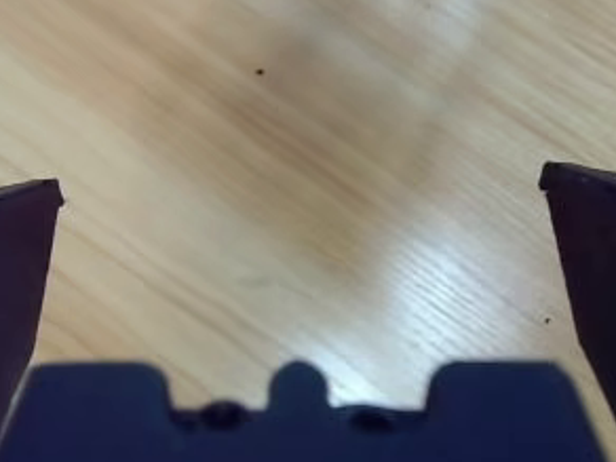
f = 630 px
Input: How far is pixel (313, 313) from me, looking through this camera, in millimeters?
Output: 274 mm
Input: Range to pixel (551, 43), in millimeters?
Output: 255 mm
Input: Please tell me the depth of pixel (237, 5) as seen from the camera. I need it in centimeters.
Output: 26.5 cm
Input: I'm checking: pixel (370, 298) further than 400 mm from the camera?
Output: no
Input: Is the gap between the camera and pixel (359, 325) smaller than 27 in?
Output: yes
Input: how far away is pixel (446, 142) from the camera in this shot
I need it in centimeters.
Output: 26.3 cm
